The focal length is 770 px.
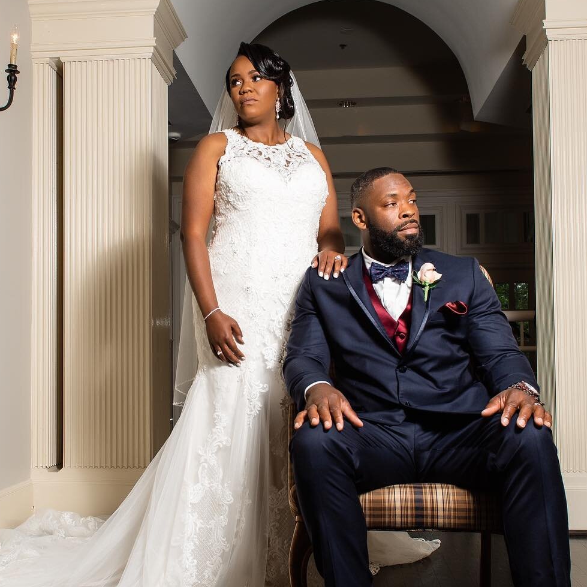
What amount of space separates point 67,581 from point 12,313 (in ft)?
5.55

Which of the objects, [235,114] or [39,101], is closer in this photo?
[235,114]

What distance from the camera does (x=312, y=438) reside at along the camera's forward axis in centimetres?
207

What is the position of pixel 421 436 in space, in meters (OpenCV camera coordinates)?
(0.38, 0.43, 2.29)

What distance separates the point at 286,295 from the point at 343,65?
241 inches

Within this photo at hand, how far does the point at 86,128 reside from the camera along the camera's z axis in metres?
4.26

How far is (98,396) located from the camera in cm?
414

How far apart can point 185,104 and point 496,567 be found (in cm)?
422

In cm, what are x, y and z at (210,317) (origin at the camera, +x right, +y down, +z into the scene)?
(-29, 9, 271)

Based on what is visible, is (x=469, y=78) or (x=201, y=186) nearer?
(x=201, y=186)

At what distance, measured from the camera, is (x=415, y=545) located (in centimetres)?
341

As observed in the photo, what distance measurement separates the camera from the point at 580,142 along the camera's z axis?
13.4 feet

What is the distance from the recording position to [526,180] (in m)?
8.80

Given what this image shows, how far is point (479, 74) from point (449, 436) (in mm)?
4260

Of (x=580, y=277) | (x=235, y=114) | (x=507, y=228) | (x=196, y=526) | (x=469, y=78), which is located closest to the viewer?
(x=196, y=526)

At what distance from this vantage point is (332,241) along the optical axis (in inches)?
121

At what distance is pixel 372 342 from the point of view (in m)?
2.45

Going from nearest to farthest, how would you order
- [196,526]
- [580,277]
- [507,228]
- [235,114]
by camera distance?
1. [196,526]
2. [235,114]
3. [580,277]
4. [507,228]

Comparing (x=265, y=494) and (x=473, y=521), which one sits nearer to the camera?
(x=473, y=521)

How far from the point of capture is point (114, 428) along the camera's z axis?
412cm

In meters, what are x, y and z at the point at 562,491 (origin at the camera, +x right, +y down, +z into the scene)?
(0.69, 0.51, 1.96)

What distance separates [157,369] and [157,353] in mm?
95

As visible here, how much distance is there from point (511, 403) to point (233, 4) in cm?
444
